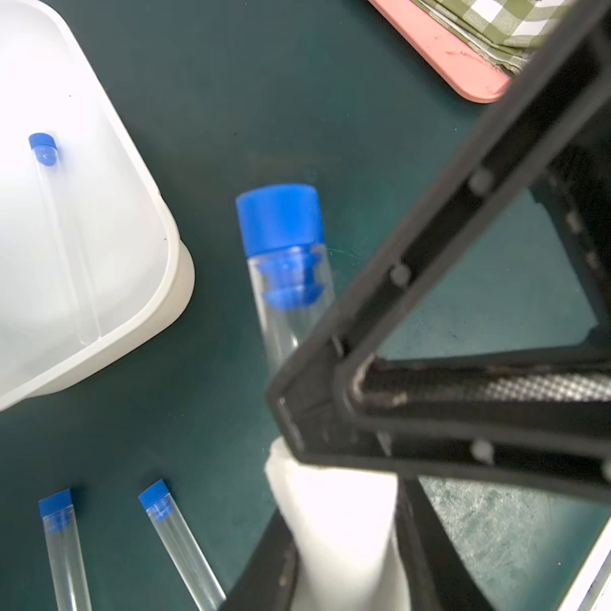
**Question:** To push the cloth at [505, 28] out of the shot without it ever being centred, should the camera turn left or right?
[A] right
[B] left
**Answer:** B

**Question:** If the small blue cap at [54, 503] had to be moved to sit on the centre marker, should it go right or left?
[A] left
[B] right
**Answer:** B

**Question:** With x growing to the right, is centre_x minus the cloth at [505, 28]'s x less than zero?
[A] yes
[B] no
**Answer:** A

